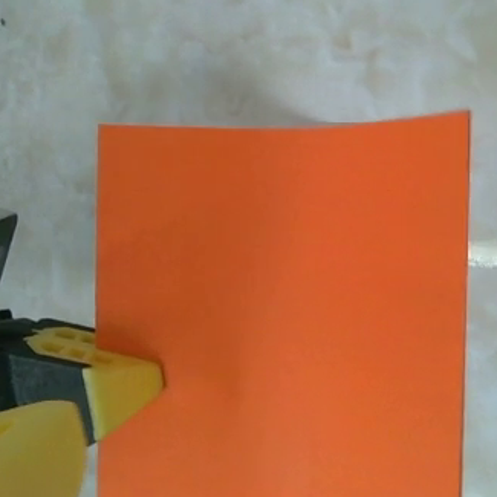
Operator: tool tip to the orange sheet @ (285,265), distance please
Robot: 21cm
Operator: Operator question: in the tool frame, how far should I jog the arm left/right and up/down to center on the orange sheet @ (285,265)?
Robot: 2cm to the left and 9cm down
